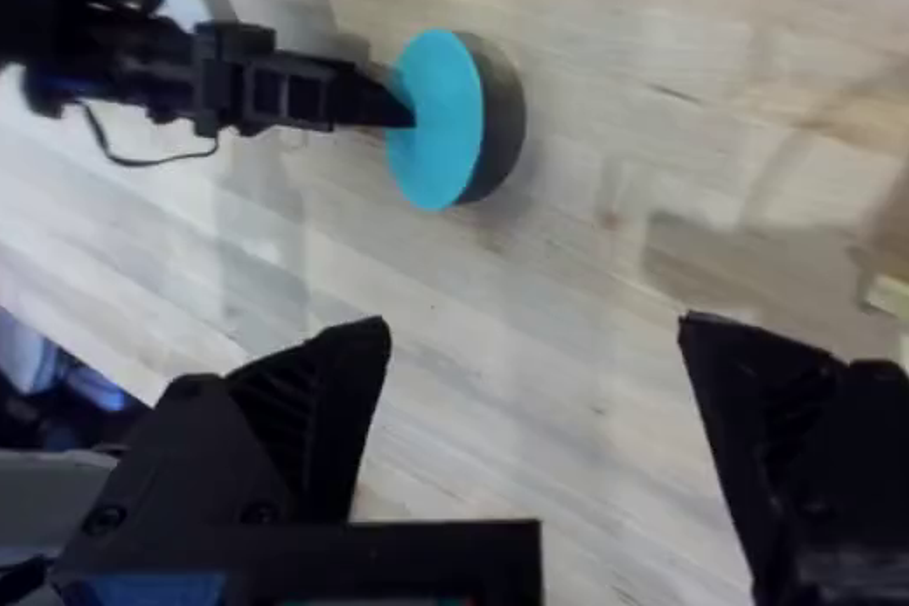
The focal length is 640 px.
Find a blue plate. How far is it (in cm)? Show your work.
Position in the image: (438, 88)
Edge pixels: (436, 30), (436, 208)
Size in pixels = 208 - 30 = 178 px
Actual size: about 11.3 cm
Depth = focal length * actual size / size in pixels = 640 * 11.3 / 178 = 40.6 cm
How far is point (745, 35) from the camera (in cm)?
34.9
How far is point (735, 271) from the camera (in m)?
0.375
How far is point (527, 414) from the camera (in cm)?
45.9
